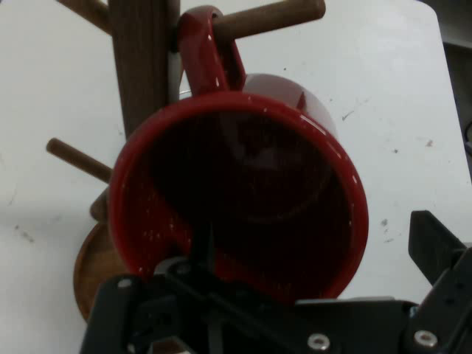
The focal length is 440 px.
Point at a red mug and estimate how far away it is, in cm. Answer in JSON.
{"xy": [245, 155], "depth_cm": 25.1}
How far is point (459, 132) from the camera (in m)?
0.547
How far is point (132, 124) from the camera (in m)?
0.211
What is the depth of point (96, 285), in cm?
37.3
